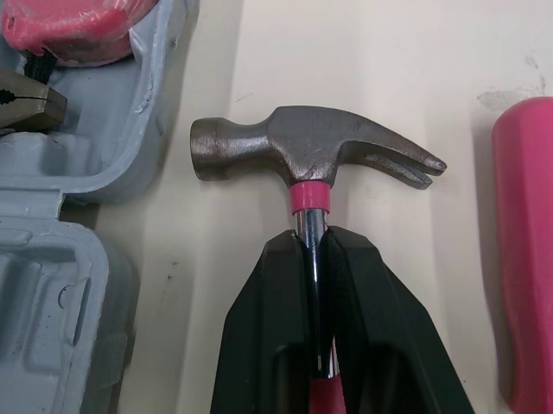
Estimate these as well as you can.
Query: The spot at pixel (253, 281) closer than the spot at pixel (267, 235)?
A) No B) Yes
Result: B
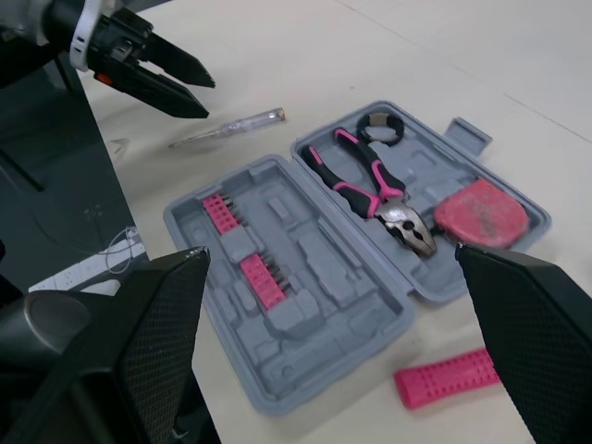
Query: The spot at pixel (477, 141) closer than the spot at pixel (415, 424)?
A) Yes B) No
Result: B
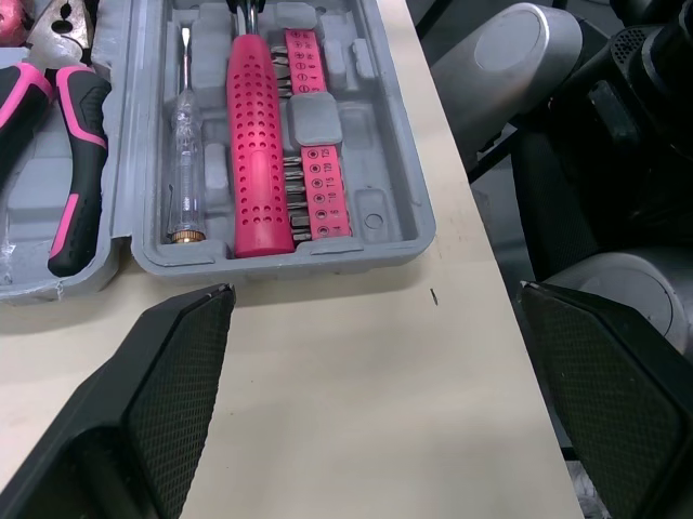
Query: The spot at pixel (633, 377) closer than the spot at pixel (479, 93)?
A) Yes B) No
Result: A
